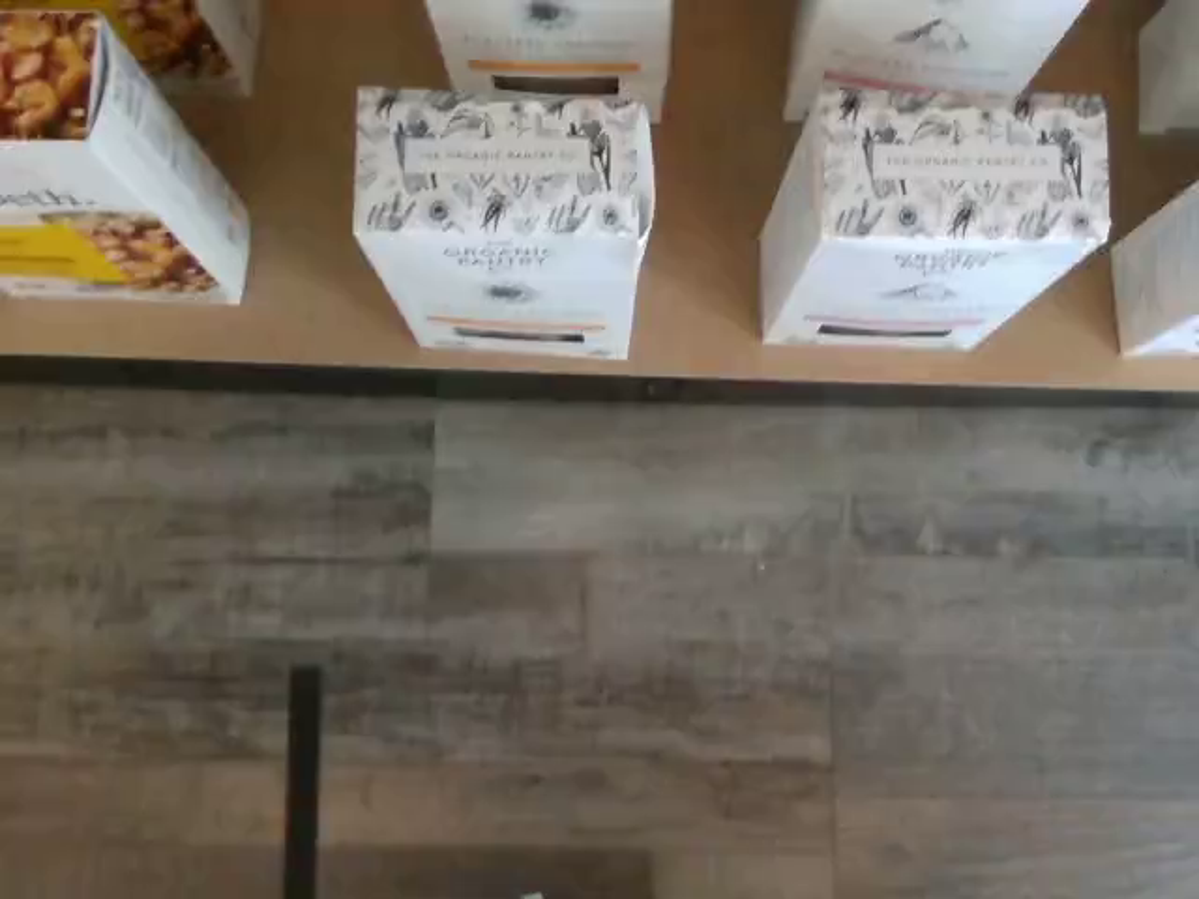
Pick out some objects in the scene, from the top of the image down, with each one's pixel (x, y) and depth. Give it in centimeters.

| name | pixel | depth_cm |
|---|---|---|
| white patterned box | [999, 47] | 56.1 |
| white patterned box | [559, 47] | 59.0 |
| white patterned box | [896, 220] | 47.3 |
| white patterned box | [489, 223] | 46.9 |

